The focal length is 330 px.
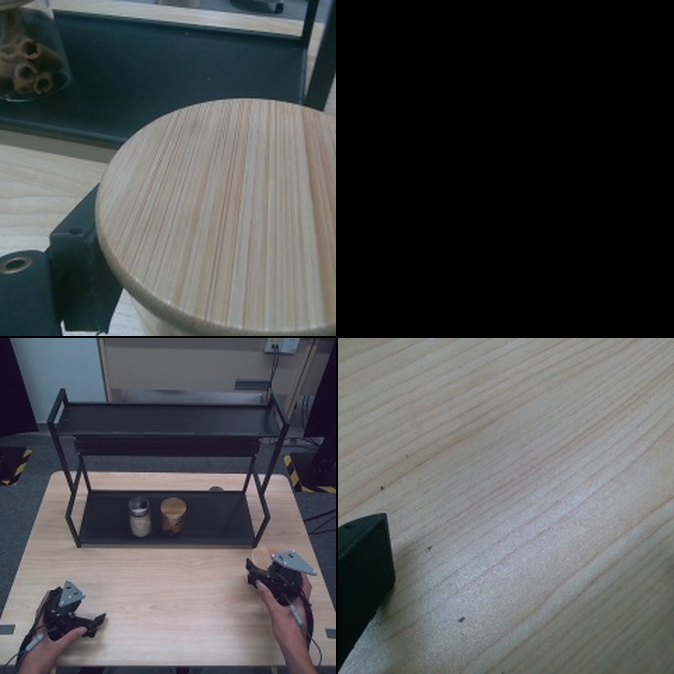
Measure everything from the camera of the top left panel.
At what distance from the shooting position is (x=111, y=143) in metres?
0.279

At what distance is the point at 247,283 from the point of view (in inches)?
2.19

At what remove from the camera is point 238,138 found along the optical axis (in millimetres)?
86

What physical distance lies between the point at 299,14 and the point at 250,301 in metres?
2.173

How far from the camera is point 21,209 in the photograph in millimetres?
251

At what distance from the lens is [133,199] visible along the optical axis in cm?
7.4

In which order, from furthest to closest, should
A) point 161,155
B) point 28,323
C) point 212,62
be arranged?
point 212,62 > point 161,155 > point 28,323

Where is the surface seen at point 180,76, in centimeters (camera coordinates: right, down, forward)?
(1.4, -9.3, 33.8)

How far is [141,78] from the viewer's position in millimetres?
338

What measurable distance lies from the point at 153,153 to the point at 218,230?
0.094 ft

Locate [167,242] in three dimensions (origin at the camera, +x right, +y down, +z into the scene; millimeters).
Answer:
(0, 14, 64)

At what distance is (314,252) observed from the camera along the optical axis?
5.8 centimetres

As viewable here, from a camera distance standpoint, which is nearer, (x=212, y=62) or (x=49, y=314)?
(x=49, y=314)

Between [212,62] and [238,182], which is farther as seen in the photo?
[212,62]

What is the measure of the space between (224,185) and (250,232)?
0.046 ft

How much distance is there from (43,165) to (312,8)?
29.8cm

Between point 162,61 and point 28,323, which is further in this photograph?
point 162,61

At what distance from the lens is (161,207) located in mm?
71

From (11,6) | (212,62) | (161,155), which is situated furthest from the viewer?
(212,62)

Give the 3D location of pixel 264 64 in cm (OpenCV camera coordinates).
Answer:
(10.4, -11.3, 34.6)

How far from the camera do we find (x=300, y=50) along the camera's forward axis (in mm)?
361

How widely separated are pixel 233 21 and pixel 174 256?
1.368ft

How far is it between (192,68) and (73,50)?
13.8 cm
